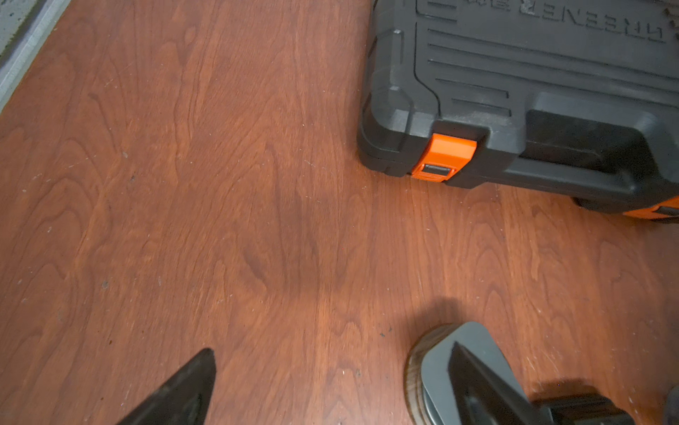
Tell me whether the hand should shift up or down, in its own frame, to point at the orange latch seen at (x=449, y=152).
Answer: Go up.
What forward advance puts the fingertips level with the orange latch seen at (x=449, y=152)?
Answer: Roughly 13.5 cm ahead of the tips.
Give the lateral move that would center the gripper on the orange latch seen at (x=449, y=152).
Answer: Should be 9.4 cm to the right.
